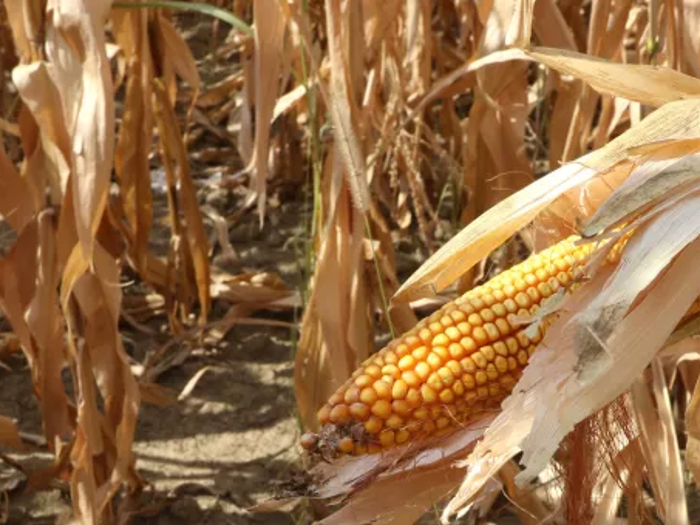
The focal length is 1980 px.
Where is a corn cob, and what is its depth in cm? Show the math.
Location: (458, 357)
Edge pixels: (306, 450), (621, 249)
Size in pixels = √((621 − 306)² + (450 − 249)²) = 374 px
Actual size ≈ 11.9 cm
Depth = focal length × actual size ÷ size in pixels = 1980 × 11.9 ÷ 374 = 63.0 cm
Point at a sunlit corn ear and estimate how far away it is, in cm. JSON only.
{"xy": [662, 266], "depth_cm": 59.4}
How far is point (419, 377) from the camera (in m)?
0.625
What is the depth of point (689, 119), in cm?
63.7
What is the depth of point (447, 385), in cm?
62.7
